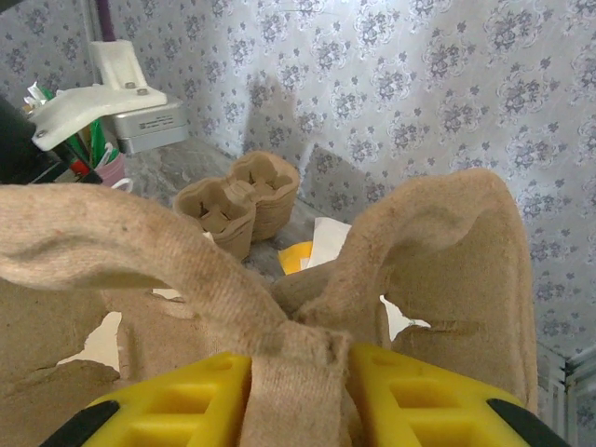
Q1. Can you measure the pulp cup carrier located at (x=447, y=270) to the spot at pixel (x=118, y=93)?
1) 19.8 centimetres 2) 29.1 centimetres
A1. 1)

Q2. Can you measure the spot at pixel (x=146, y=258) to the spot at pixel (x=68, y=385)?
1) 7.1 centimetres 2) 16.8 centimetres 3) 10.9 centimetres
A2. 1)

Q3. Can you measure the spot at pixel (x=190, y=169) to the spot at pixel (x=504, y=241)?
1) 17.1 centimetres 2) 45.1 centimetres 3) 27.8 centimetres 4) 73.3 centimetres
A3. 4)

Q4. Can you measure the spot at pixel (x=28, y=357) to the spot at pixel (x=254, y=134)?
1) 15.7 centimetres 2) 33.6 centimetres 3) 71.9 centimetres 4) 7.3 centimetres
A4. 3)

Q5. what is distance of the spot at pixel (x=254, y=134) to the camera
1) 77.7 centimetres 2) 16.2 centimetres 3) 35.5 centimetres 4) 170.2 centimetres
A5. 1)

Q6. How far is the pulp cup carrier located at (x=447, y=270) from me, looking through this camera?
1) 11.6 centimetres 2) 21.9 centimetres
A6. 1)

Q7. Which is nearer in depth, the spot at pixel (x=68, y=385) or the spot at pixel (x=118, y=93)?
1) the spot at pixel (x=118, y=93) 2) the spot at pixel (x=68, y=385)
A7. 2)

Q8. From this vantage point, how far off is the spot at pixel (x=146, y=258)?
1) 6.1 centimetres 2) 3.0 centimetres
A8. 1)

